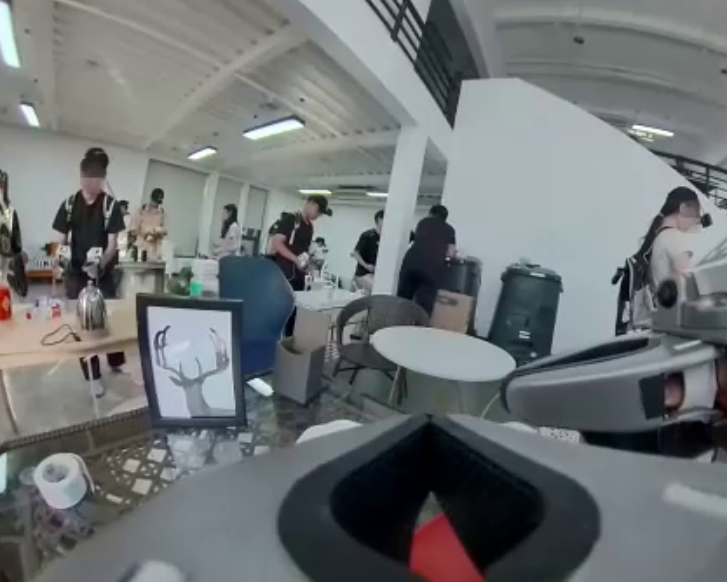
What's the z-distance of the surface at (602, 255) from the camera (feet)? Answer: Its depth is about 6 feet.
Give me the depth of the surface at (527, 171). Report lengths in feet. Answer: It's roughly 8 feet from the lens.
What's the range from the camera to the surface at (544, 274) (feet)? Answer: Close to 6 feet.
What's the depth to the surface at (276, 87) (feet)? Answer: 8 feet from the camera.
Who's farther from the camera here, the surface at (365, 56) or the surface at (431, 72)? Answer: The surface at (431, 72) is farther.
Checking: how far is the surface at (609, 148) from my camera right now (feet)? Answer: Approximately 6 feet.
